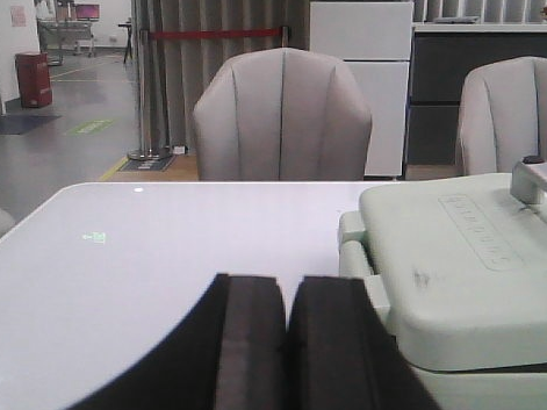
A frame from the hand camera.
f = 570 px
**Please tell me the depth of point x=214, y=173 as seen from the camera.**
~63in

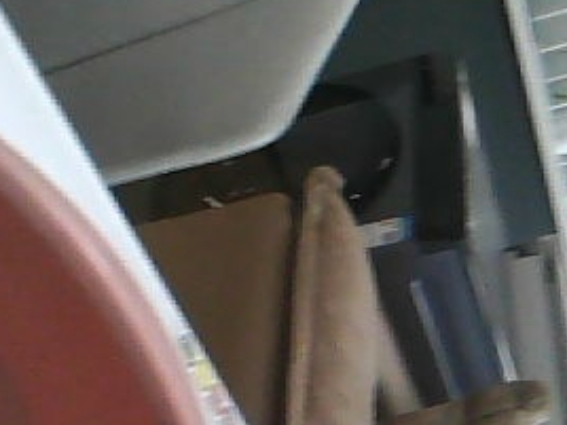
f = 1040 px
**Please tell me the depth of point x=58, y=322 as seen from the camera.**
~6in

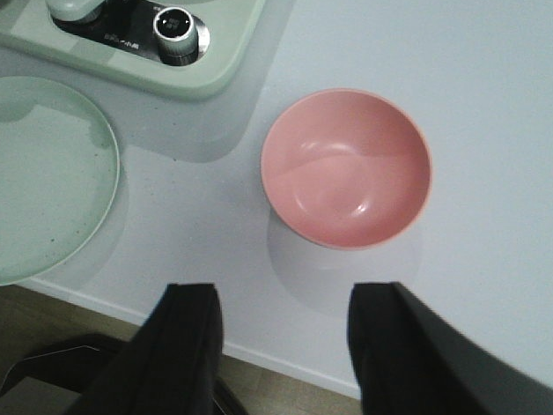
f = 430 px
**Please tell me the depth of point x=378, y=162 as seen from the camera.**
~14in

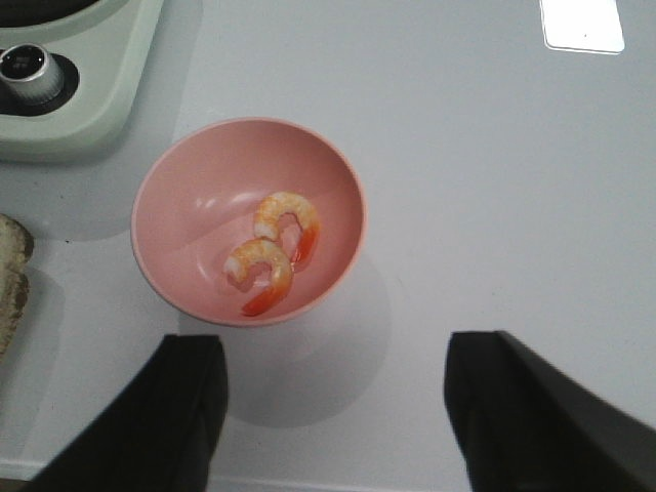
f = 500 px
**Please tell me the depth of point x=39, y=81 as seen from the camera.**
~12in

